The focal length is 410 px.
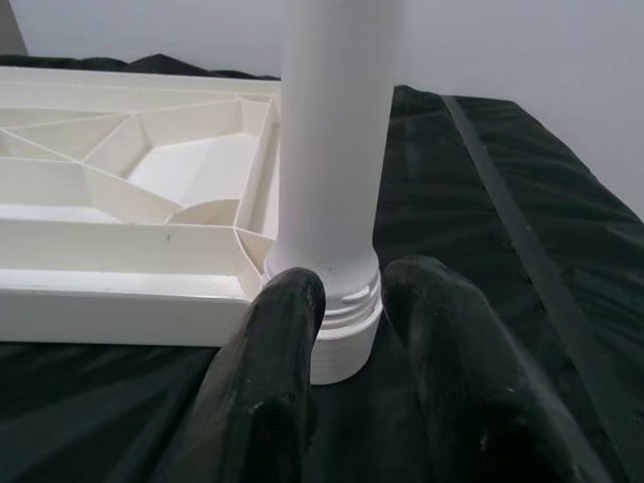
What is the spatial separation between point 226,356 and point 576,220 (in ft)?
0.948

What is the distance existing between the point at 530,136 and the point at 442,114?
100mm

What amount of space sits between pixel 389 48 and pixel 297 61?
0.081 feet

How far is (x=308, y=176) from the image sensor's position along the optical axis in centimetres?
12.1

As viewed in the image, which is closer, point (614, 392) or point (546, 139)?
point (614, 392)

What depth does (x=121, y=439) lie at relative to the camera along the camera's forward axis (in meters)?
0.136

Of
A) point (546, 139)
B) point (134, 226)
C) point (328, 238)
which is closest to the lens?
point (328, 238)

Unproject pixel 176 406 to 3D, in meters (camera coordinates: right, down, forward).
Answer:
(-0.052, 0.061, 0.147)

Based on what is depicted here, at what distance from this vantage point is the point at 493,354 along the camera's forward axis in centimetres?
6.0

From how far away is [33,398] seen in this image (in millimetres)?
147

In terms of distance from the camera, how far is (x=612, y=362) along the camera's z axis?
0.578ft

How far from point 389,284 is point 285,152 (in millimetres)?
54

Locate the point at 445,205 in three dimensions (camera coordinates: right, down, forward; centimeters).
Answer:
(9.0, -2.3, 28.9)

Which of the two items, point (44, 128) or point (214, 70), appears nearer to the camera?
point (44, 128)

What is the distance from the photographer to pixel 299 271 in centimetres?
9.3

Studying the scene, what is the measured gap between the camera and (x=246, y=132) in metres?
0.330

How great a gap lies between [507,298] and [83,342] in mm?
201

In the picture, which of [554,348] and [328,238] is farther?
[554,348]

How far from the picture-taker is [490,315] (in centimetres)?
6.8

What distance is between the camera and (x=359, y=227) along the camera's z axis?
0.128 metres

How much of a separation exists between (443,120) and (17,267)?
415 mm

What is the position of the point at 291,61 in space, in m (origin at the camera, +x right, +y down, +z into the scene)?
(-0.008, -0.048, 0.110)

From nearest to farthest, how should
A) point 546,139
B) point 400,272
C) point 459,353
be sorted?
point 459,353
point 400,272
point 546,139
